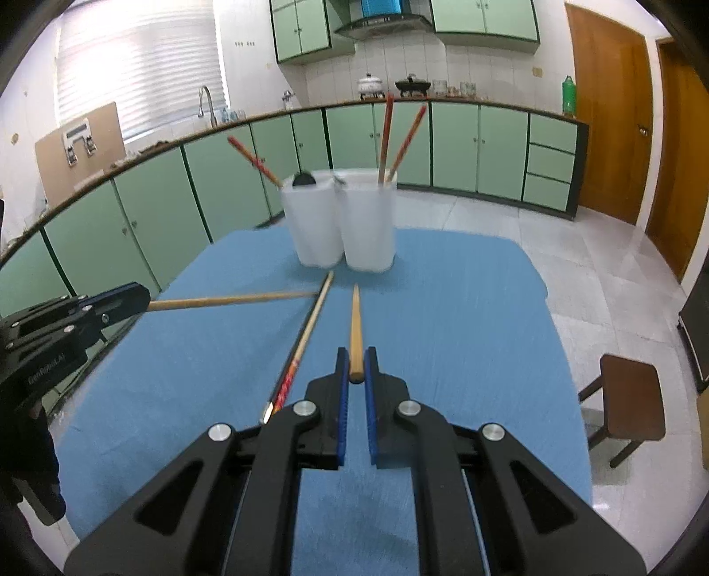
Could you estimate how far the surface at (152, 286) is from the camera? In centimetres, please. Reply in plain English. The surface at (152, 286) sits about 117 centimeters away.
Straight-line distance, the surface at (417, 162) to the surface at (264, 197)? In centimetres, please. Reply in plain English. Best guess: 119 centimeters.
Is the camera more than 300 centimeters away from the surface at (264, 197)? No.
